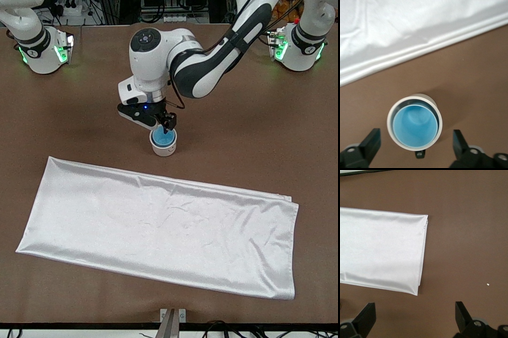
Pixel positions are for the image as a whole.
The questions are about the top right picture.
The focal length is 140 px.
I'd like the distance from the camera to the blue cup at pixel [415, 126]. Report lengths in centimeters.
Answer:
28.0 centimeters
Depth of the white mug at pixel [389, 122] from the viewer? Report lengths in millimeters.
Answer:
229 millimeters
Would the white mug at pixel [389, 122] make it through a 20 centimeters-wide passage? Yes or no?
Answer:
yes
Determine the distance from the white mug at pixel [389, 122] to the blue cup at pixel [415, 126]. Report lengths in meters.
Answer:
0.068 meters
